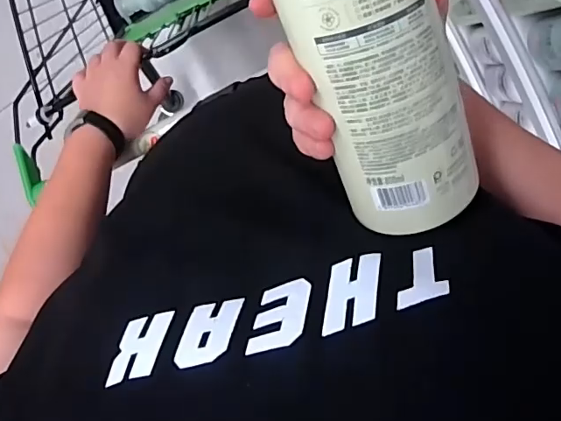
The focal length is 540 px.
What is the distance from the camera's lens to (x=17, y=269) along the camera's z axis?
460 mm

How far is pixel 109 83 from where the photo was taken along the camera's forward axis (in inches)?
23.31

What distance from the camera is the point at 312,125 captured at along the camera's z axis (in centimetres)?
27.1

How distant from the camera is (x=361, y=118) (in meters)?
0.257

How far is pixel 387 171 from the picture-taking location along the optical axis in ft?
0.891

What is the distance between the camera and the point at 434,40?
0.795 ft

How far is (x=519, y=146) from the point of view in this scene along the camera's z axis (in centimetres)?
35.4

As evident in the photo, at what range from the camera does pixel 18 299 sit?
1.437ft

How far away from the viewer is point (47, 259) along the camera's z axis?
1.524ft
